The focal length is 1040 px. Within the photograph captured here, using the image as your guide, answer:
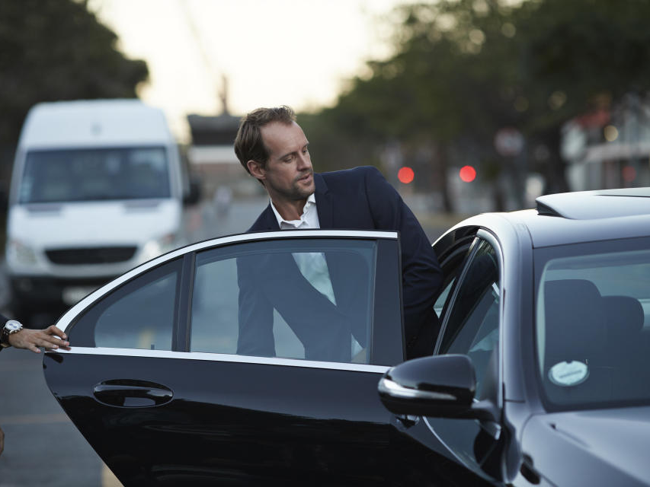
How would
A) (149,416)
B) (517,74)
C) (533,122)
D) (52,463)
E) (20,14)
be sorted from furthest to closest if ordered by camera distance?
(533,122), (517,74), (20,14), (52,463), (149,416)

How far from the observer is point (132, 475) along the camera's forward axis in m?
3.08

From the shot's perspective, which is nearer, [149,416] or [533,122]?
[149,416]

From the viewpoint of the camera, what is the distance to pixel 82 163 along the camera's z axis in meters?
13.0

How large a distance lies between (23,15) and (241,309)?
71.9ft

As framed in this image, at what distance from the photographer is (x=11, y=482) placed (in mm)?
6037

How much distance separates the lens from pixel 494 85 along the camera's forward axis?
128 ft

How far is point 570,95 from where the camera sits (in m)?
26.1

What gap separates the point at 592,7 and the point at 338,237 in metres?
25.8

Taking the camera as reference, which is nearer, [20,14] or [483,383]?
[483,383]

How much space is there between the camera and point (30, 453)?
6787mm

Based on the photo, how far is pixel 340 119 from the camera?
65.6 metres

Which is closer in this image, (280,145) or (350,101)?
(280,145)

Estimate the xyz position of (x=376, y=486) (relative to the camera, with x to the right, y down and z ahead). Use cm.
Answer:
(14, 66, 279)

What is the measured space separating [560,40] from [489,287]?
24759 mm

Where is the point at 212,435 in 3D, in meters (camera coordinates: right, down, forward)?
(-0.32, 0.56, 3.00)

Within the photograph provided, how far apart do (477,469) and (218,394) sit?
2.90 ft

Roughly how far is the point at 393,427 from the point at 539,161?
45.0 m

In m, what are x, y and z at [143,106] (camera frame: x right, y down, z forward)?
(-2.44, -1.85, 13.95)

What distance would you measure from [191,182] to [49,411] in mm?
5879

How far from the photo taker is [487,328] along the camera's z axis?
3.06 m

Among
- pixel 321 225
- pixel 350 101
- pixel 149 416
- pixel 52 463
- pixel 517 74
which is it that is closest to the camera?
pixel 149 416

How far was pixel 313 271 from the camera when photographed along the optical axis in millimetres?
3183
